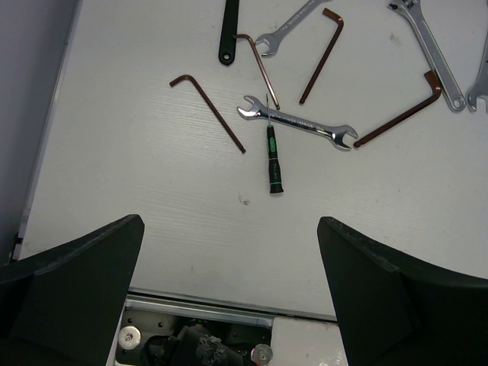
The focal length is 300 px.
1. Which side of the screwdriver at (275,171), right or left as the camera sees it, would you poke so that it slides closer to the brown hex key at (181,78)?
right
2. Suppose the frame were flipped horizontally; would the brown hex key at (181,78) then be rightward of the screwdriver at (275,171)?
yes
